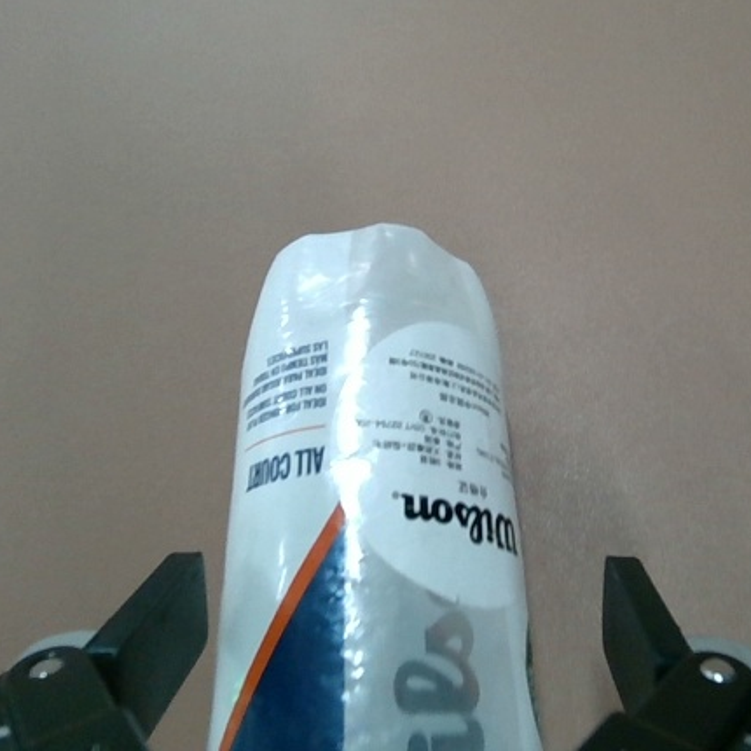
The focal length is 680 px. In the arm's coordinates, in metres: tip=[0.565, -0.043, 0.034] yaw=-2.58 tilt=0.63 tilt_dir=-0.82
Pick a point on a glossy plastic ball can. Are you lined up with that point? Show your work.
Glossy plastic ball can: pixel (381, 509)
Going straight down, the gripper lands at: (404, 595)
Offset right in the picture ≈ 0.003 m
Offset up in the picture ≈ 0.010 m
Picture right, in the arm's axes = (cos(yaw), sin(yaw)) = (cos(-2.58), sin(-2.58)) = (-0.846, -0.533)
Picture up, in the arm's axes = (-sin(yaw), cos(yaw)) = (0.533, -0.846)
Move = offset right × picture right + offset up × picture up = 0.003 × (-0.846, -0.533) + 0.010 × (0.533, -0.846) = (0.003, -0.010) m
New position = tip + move = (0.565, -0.043) + (0.003, -0.010) = (0.568, -0.053) m
Length of the move = √(0.003² + (-0.010)²) = 0.010 m
Lined up (within 0.02 m)? 0.010 < 0.02, so yes
